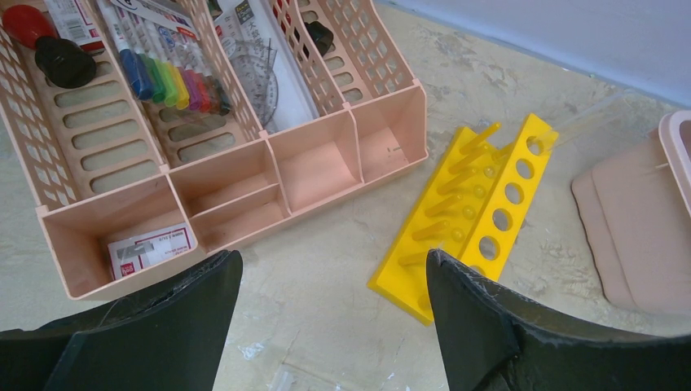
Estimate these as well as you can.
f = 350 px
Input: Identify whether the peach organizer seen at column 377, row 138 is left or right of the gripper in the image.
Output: right
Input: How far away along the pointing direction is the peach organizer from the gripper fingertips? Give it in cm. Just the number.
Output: 25.1
